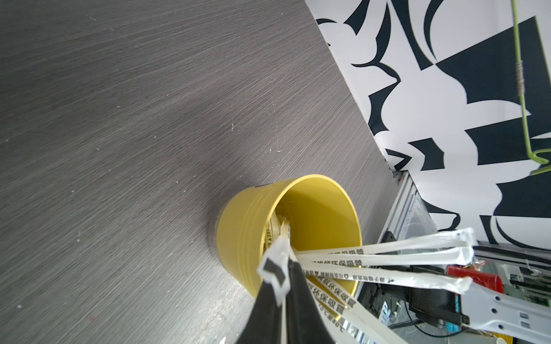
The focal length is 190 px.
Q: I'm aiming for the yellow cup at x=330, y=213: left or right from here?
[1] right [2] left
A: 1
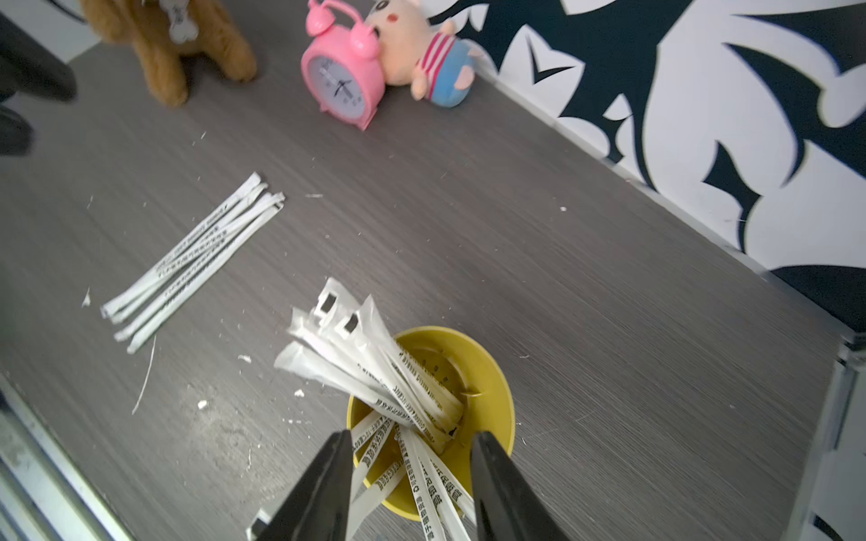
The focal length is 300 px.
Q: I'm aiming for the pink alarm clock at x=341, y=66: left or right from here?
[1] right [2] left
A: 2
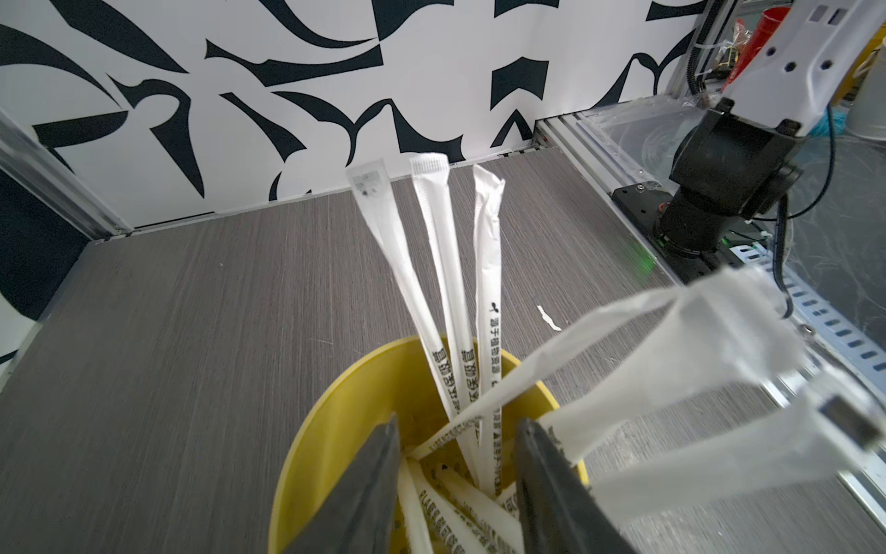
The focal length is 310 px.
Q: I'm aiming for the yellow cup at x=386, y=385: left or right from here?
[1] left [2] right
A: 1
